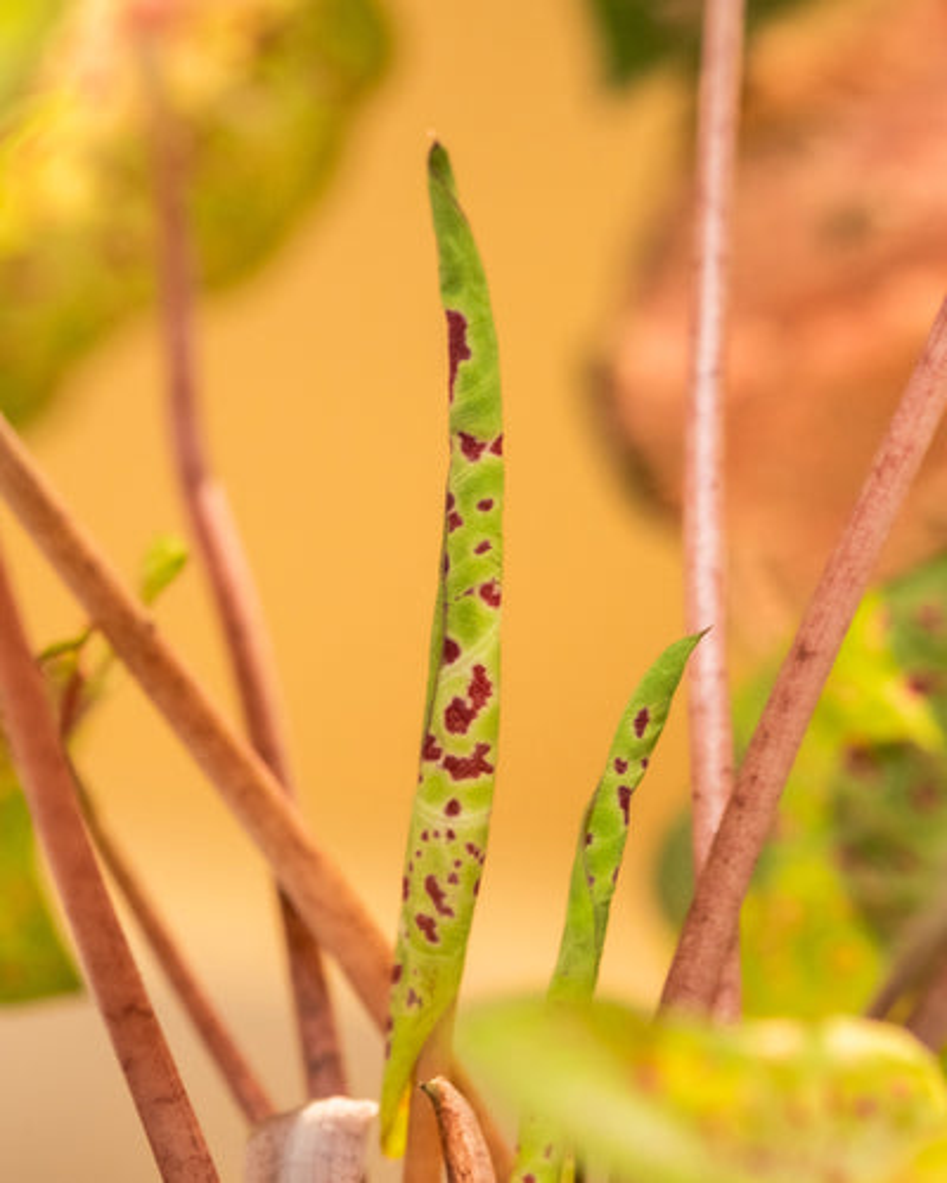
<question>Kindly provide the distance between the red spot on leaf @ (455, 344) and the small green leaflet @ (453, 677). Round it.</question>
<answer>2 centimetres</answer>
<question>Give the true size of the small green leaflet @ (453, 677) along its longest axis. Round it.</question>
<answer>7 centimetres</answer>
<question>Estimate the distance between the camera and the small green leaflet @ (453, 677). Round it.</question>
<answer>16 centimetres</answer>
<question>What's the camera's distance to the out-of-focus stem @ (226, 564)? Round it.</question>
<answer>22 centimetres</answer>
